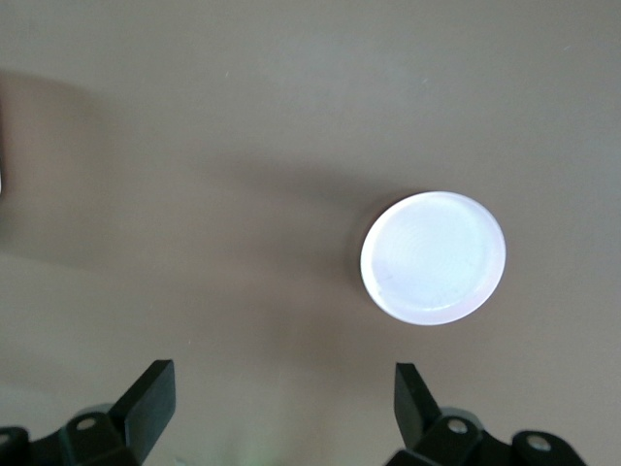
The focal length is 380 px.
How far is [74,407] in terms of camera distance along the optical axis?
0.638 metres

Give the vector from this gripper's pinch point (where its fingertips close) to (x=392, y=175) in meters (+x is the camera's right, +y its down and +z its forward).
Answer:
(0.114, -0.137, 0.322)

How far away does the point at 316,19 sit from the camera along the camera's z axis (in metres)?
0.440

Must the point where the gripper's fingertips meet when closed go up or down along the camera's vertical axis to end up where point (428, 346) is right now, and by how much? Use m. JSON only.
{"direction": "down", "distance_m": 0.105}

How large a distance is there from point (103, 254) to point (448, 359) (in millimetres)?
535

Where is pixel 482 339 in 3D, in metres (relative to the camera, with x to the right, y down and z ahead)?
(0.247, 0.152, 0.544)

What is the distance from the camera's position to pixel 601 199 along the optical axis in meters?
0.475

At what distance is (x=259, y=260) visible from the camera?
533mm

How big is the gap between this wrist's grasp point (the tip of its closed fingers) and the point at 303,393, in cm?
47.2

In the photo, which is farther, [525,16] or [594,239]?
[594,239]

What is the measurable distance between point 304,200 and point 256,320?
19.8 cm

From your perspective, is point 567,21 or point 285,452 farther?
point 285,452

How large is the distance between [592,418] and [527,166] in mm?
413

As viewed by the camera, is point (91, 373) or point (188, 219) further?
point (91, 373)

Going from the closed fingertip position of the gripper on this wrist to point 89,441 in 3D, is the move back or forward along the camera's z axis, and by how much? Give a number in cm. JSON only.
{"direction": "back", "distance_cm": 6.4}

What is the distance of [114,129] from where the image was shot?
49.4cm

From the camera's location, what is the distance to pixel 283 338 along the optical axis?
1.861 feet

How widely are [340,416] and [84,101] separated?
590 mm

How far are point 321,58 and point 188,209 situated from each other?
0.863 feet

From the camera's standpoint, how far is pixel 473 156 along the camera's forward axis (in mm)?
471

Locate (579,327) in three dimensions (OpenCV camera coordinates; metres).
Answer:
(0.379, 0.132, 0.528)

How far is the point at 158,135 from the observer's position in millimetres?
492

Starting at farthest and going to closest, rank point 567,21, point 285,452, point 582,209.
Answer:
point 285,452 > point 582,209 > point 567,21

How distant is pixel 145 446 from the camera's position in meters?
0.124

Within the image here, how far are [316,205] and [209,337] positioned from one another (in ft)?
0.877

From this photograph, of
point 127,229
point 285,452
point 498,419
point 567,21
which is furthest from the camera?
point 285,452

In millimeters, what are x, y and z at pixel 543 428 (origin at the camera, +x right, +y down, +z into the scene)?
(361, 303, 582)
